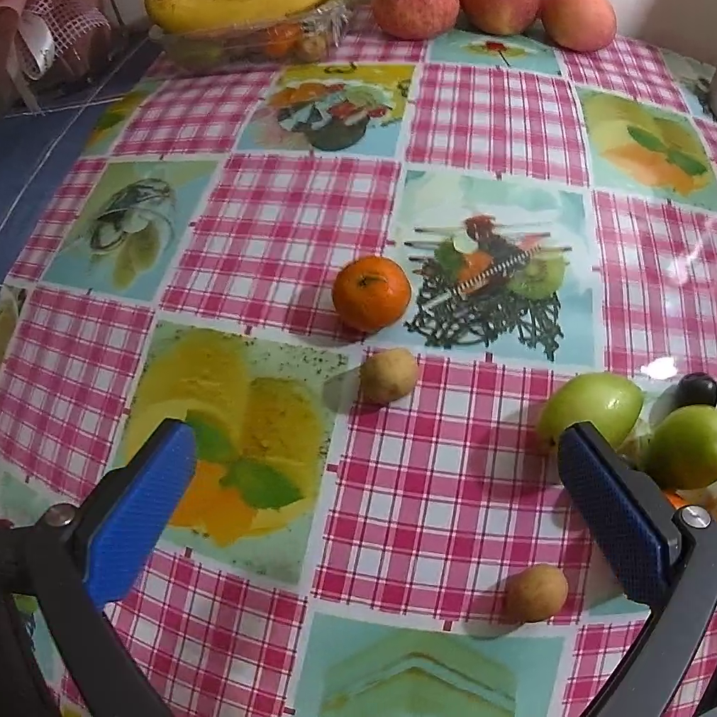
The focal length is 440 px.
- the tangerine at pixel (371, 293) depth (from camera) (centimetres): 20
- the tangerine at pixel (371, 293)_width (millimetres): 37
